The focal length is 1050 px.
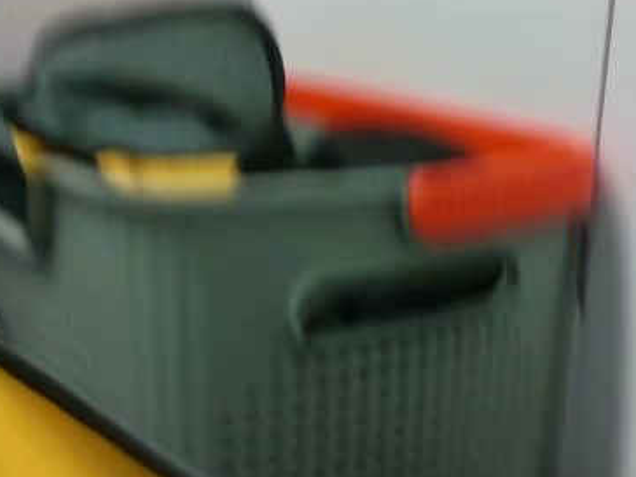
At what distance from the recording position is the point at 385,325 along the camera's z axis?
441mm

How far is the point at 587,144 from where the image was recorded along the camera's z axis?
0.520 m

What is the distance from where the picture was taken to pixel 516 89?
0.563 metres

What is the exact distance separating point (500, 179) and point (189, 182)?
7.37 inches

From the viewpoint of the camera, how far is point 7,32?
74.4cm

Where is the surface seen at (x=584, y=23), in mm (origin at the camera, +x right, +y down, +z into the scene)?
(130, -105, 517)

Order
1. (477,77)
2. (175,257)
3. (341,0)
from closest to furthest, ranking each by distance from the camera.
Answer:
(175,257) → (477,77) → (341,0)

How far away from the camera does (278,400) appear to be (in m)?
0.427

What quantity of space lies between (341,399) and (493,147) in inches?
7.45

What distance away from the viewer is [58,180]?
413 mm

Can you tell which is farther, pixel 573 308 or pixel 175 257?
pixel 573 308

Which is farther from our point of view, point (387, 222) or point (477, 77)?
point (477, 77)

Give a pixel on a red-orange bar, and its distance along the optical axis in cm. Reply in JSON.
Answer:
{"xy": [497, 179], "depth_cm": 44.2}

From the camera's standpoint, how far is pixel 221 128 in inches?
24.08

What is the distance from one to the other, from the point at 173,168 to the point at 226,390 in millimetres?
185

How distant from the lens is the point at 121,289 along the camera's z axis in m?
0.408

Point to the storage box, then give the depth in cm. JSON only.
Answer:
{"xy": [306, 364], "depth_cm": 42.7}

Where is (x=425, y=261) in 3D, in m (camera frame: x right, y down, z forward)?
(0.045, 0.009, 0.436)

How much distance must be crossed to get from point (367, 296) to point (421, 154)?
80 millimetres
